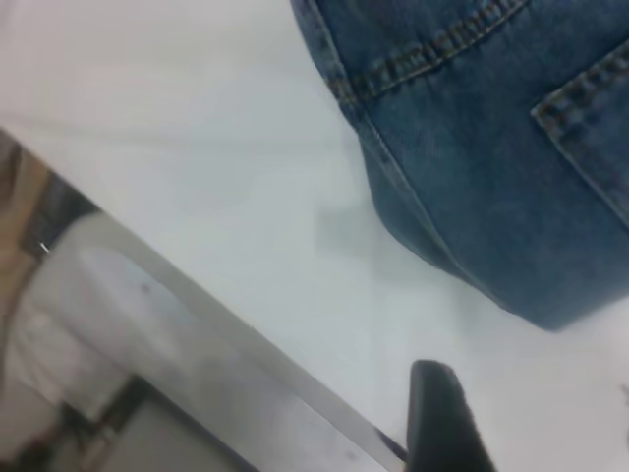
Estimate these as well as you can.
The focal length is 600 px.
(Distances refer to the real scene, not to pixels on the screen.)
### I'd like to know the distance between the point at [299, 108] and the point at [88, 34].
106 millimetres

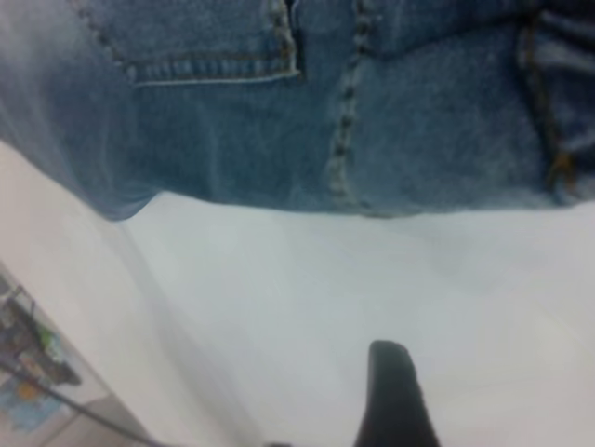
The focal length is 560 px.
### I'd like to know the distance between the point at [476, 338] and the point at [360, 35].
132 millimetres

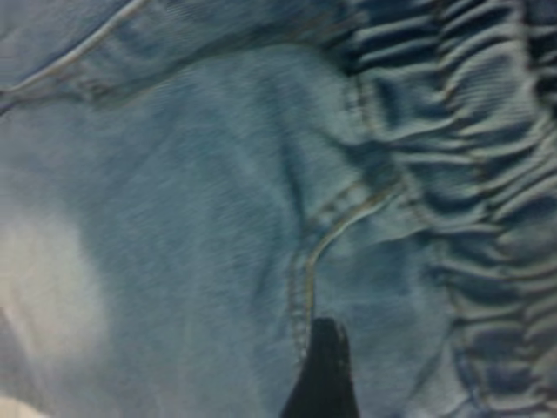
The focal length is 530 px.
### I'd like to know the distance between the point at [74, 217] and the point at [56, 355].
119 millimetres

